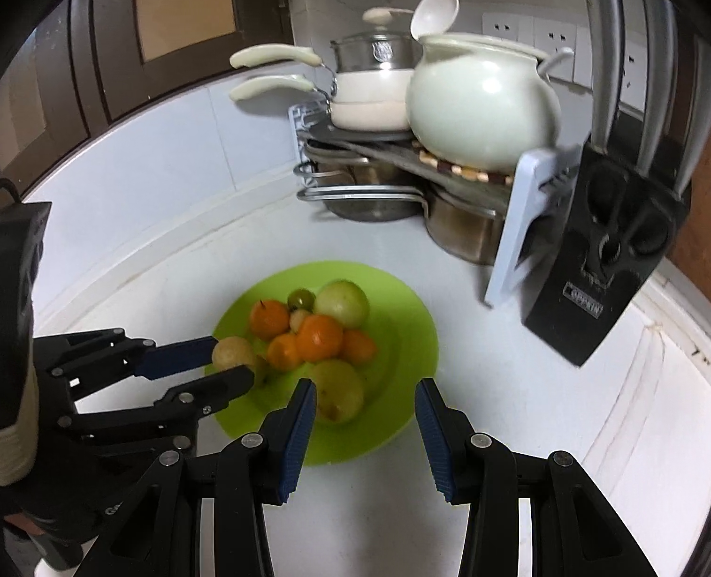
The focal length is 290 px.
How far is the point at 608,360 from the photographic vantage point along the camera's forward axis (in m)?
0.217

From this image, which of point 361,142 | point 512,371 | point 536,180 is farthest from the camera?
point 361,142

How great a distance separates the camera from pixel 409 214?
416 millimetres

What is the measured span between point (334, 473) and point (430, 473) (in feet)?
0.240

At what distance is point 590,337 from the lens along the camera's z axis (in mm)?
198

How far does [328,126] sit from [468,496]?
17.82 inches

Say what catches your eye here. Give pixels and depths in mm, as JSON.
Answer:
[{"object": "white ceramic pot", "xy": [484, 101], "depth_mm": 176}, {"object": "white counter", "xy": [525, 407], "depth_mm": 205}, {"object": "black knife block", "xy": [606, 253], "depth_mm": 159}, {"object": "metal rack", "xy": [444, 175], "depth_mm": 242}]

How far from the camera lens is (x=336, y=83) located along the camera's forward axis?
32.2 centimetres

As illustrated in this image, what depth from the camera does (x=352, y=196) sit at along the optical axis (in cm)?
35.0

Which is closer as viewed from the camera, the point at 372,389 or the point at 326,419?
the point at 326,419

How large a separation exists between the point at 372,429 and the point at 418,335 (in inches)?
3.73

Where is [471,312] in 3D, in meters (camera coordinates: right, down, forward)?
(0.122, 0.024, 0.287)

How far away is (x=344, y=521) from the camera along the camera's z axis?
0.522 ft

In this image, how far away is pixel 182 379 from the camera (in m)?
0.256

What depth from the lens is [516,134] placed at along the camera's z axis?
0.598 feet

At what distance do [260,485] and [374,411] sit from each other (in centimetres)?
15.9

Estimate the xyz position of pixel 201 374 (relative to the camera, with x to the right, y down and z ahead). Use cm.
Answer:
(-16.0, 8.6, 26.0)

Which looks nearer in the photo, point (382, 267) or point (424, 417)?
point (424, 417)
